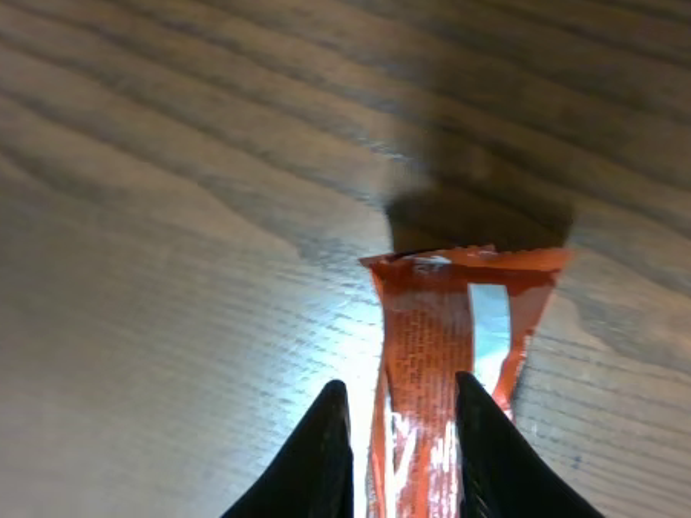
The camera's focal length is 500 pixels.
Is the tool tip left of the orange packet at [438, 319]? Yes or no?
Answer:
Yes.
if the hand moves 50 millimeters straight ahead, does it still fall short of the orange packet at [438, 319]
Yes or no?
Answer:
No.
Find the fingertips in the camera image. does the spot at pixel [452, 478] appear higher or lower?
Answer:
Lower.
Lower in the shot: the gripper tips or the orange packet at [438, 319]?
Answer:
The gripper tips.
